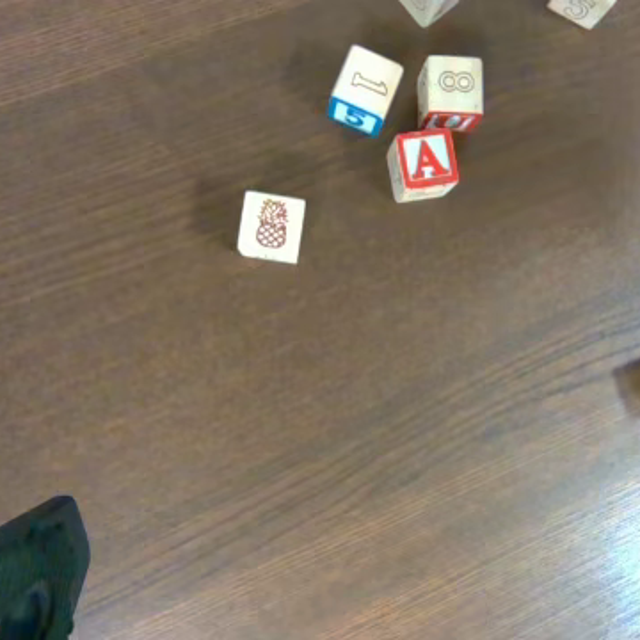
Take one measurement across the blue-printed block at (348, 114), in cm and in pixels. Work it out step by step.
Actual size ≈ 3.1 cm
Opposite edges: (329, 106), (382, 129)
Apparent size = √((382 − 329)² + (129 − 106)²) = 58 px
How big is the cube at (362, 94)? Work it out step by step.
Actual size ≈ 3.9 cm
Opposite edges: (350, 126), (379, 55)
Apparent size = √((379 − 350)² + (126 − 55)²) = 77 px
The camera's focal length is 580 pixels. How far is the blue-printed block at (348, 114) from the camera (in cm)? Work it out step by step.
Distance = focal length × actual size ÷ apparent size = 580 × 3.1 ÷ 58 = 31.0 cm
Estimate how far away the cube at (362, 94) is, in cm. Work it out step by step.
Distance = focal length × actual size ÷ apparent size = 580 × 3.9 ÷ 77 = 29.4 cm
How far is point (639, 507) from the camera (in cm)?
34.4
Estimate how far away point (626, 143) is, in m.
0.353
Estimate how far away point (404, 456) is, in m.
0.326
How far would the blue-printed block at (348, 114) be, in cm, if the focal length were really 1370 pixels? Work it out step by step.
Distance = focal length × actual size ÷ apparent size = 1370 × 3.1 ÷ 58 = 73.2 cm
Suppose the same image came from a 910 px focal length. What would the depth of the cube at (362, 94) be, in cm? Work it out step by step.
Distance = focal length × actual size ÷ apparent size = 910 × 3.9 ÷ 77 = 46.1 cm
